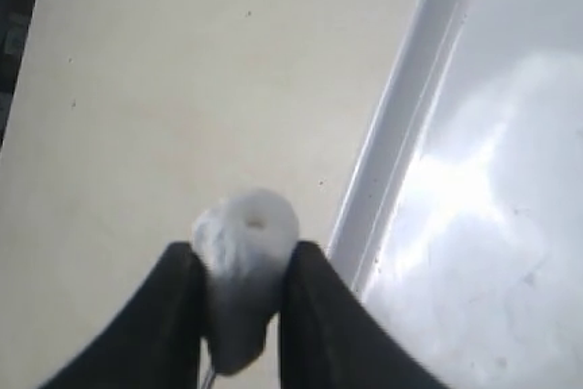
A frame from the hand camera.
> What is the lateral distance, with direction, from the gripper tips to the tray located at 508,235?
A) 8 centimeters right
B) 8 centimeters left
A)
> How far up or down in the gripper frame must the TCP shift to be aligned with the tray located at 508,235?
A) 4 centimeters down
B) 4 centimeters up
A)
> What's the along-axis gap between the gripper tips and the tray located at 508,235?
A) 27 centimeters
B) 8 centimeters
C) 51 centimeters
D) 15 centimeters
B)
